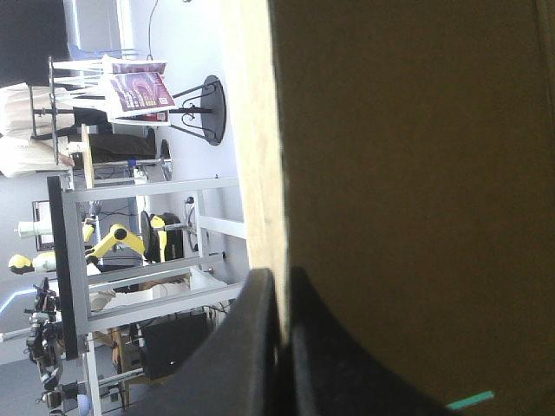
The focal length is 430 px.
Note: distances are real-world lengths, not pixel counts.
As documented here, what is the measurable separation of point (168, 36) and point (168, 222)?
4.332ft

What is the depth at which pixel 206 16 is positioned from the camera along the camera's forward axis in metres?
2.192

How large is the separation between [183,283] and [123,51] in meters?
2.011

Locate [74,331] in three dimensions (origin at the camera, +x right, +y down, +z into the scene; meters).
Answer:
(-0.651, 0.473, 1.412)

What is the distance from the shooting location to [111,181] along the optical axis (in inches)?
133.21

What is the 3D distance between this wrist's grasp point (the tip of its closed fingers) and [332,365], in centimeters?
4.9

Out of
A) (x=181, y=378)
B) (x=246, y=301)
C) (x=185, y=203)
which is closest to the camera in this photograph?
(x=181, y=378)

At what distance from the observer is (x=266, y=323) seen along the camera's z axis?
0.089m

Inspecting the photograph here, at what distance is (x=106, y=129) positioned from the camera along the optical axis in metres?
3.151

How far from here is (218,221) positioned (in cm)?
232.2

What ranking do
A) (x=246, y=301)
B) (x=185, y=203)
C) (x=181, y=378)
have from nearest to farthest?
1. (x=181, y=378)
2. (x=246, y=301)
3. (x=185, y=203)

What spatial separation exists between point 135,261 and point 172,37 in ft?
5.645

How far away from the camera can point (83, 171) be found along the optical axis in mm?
3122

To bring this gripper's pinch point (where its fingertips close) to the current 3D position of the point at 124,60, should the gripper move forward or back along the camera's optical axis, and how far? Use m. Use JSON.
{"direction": "forward", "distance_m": 1.934}

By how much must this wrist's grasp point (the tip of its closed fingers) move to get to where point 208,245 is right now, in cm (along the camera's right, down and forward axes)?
(-40.2, 33.0, 250.5)

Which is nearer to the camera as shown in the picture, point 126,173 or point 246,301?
point 246,301

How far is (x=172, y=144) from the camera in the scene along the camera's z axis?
9.931 feet

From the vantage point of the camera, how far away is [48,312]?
2.191m

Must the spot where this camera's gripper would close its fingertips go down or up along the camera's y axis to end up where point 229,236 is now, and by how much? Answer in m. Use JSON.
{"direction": "down", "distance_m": 0.244}

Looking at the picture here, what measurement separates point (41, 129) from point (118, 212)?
3.811 feet

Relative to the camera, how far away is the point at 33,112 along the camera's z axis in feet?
8.014

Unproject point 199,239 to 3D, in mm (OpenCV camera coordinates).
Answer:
(-445, 319, 2576)

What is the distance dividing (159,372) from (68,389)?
0.460 metres

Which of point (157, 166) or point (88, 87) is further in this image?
point (157, 166)

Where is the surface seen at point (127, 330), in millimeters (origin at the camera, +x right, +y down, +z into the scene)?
(-903, 887, 2658)

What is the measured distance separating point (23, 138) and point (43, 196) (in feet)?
3.758
